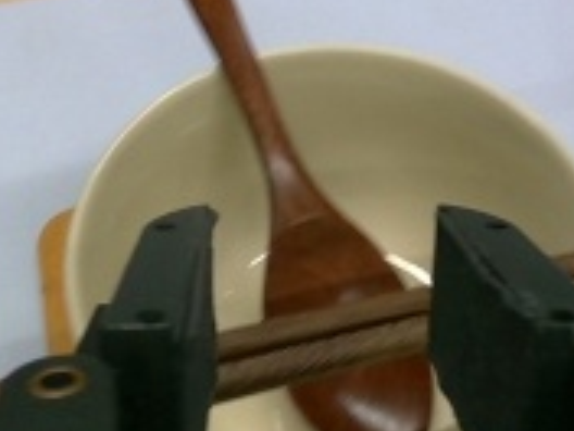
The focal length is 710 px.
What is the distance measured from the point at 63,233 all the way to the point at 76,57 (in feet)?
0.30

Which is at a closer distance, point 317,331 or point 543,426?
point 543,426

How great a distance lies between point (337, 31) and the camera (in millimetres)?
296

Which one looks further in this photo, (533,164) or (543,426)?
(533,164)

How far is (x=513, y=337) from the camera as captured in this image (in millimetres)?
76

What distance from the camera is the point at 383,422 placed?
17.6cm

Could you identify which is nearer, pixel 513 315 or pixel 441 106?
pixel 513 315

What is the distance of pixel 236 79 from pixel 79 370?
12.1 centimetres

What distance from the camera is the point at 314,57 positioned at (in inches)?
7.47

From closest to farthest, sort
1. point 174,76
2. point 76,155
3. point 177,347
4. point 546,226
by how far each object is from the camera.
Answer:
point 177,347
point 546,226
point 76,155
point 174,76

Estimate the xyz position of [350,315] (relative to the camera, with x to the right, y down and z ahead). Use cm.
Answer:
(1.2, 1.8, 13.2)

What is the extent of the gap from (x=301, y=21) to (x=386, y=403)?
0.588 feet

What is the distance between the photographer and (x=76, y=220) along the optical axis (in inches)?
6.24

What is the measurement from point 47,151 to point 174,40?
73mm

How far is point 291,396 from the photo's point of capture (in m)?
0.18

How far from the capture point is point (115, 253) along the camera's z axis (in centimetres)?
17.1

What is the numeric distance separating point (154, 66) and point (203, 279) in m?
0.21

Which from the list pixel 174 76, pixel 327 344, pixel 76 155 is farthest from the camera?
pixel 174 76

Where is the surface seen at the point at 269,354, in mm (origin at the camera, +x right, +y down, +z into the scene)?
(-3, 25, 126)

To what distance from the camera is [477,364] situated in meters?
0.09

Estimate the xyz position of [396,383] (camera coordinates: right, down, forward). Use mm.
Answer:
(27, 42, 178)

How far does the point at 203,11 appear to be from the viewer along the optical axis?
0.595 feet
